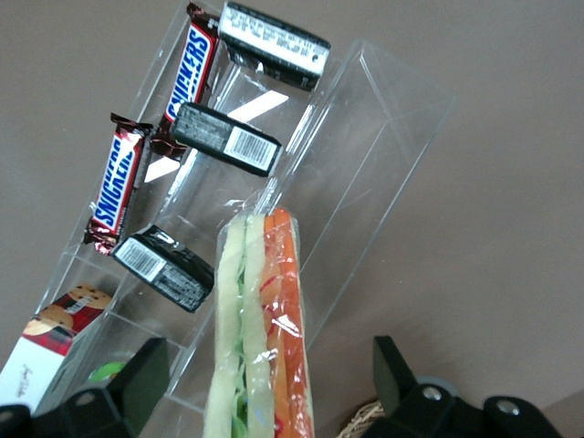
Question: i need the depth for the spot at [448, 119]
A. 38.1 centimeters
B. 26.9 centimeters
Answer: A.

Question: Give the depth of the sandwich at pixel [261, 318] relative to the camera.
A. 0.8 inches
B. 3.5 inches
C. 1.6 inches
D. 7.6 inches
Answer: D.

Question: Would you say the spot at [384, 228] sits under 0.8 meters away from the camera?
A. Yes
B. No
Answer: A.

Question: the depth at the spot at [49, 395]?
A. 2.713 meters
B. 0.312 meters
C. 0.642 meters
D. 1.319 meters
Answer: B.

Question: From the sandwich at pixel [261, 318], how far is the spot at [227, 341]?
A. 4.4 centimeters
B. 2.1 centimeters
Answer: B.

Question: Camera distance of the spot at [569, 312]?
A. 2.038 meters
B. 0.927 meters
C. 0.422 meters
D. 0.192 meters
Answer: C.

